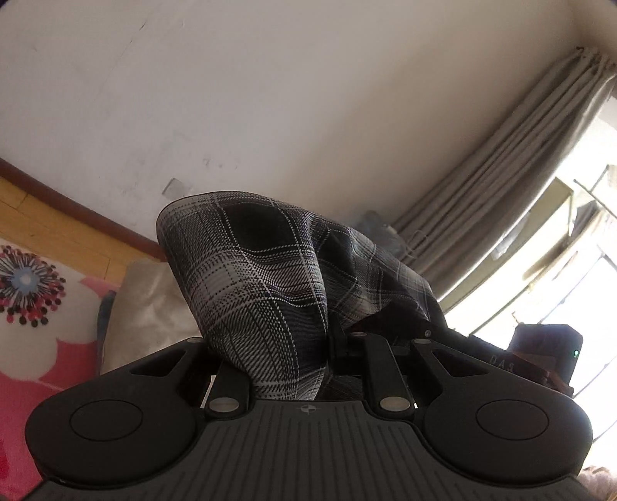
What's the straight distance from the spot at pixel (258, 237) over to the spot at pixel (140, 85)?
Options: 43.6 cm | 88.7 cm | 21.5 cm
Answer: 88.7 cm
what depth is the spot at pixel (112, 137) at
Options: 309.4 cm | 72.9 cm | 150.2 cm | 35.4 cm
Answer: 72.9 cm
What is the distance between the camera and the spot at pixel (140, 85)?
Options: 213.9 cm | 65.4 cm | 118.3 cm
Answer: 65.4 cm
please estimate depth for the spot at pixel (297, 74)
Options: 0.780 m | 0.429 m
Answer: 0.780 m
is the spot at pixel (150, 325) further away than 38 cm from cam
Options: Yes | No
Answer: No
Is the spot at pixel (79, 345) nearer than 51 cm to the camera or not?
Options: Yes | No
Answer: Yes
